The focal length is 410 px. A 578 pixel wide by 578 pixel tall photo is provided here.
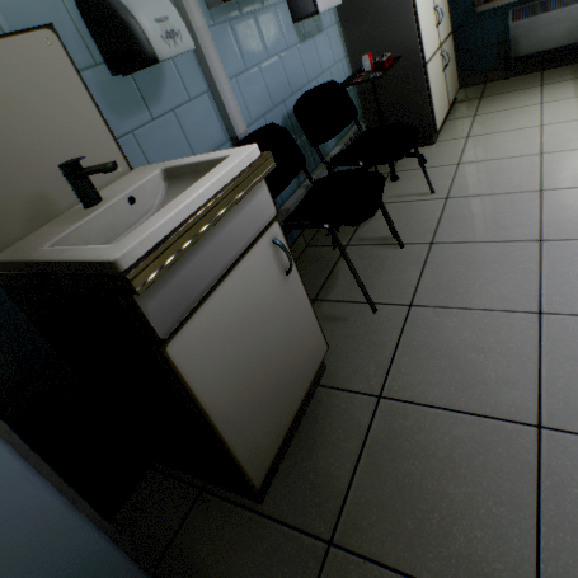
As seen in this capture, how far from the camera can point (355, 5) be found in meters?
2.77

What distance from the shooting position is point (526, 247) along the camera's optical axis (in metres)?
1.92

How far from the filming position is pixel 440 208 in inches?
95.7

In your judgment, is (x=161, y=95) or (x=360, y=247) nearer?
(x=161, y=95)

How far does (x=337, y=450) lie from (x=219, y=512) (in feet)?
1.43

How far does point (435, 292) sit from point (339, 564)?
1135 mm

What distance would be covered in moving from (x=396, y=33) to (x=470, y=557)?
306 cm

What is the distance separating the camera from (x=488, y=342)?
1581 millimetres

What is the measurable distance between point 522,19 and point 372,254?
3102mm

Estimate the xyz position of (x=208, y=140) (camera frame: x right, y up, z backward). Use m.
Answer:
(-0.38, 0.71, -1.85)

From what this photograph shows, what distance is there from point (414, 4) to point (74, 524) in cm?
327

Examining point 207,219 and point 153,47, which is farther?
point 153,47

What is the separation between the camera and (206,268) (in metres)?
1.06

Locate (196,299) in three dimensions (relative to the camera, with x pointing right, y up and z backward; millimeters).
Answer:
(-235, -19, -1039)

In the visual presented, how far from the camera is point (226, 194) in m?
1.03

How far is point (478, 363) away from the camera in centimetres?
152

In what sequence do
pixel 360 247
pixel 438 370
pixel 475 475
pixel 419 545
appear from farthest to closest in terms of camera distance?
pixel 360 247
pixel 438 370
pixel 475 475
pixel 419 545

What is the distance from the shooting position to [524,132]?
9.40 feet

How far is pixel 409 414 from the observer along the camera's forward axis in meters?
1.46

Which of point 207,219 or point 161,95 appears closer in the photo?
point 207,219

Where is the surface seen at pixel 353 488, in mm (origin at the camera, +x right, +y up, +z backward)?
(200, -604, -1338)

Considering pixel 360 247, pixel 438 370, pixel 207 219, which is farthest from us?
pixel 360 247

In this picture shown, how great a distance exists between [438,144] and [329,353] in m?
2.28
